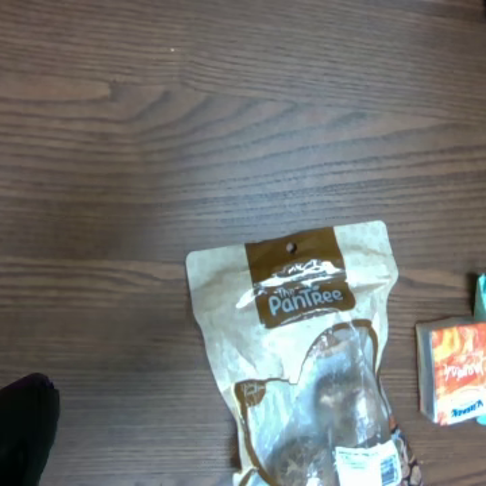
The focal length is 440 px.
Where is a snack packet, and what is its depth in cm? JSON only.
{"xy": [288, 292], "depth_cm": 30.9}
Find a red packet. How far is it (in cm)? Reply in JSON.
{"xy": [456, 371], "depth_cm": 33.4}
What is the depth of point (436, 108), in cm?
34.9
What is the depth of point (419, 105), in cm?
34.6
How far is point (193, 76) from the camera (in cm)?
31.1
